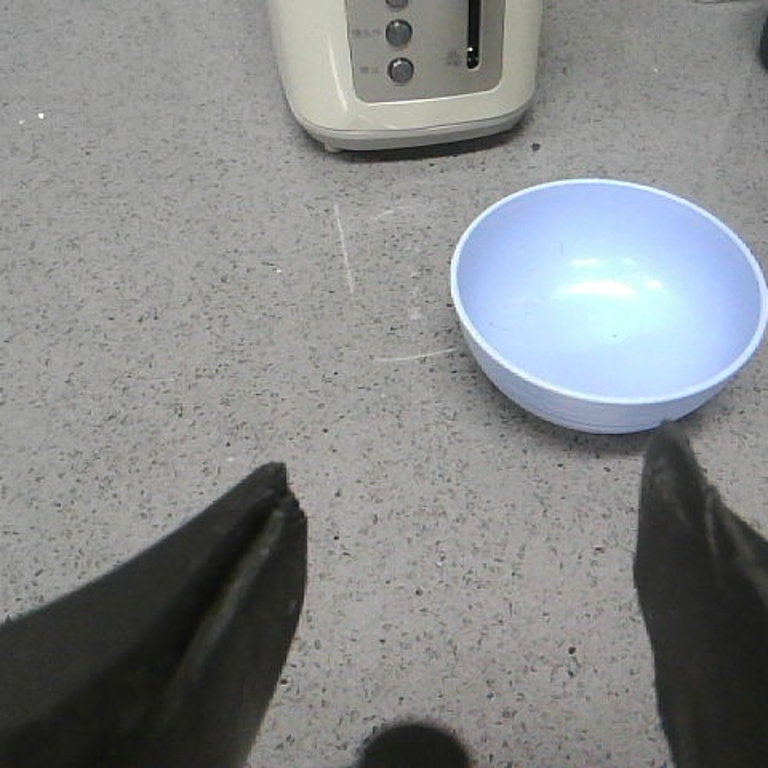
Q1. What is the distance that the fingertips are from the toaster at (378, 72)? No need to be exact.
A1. 36 centimetres

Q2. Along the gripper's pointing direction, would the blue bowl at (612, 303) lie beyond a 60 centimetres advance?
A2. no

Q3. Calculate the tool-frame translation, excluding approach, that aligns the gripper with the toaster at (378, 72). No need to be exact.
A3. 5 centimetres left; 6 centimetres up

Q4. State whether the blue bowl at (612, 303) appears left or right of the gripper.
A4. right

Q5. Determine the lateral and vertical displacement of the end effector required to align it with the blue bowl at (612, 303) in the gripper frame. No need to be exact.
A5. 7 centimetres right; 4 centimetres down

